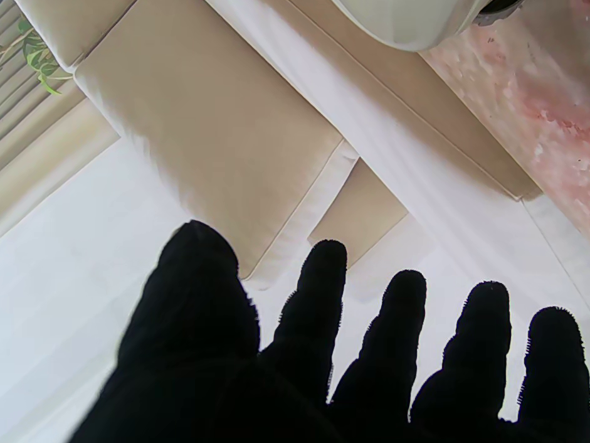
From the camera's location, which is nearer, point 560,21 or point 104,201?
point 560,21

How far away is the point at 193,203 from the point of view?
47.5 cm

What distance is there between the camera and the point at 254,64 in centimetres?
49.9

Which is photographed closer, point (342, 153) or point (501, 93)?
point (501, 93)

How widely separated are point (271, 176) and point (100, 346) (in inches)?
16.34

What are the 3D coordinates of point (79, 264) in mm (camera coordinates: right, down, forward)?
(-358, 73, 626)

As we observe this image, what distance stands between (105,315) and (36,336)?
0.418ft

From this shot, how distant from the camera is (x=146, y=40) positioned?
548 mm

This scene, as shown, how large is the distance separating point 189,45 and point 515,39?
45.3 cm

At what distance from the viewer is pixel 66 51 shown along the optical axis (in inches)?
22.08

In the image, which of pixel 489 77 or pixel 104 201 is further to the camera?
pixel 104 201

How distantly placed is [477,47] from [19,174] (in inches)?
29.59

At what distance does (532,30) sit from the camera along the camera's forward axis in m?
0.209

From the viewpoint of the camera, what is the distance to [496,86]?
0.930 ft

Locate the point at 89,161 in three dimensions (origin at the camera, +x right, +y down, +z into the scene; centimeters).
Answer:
(-35.4, -10.4, 65.0)

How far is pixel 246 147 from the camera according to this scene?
47.4 centimetres

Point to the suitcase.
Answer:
(404,18)

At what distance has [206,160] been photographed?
1.592 ft
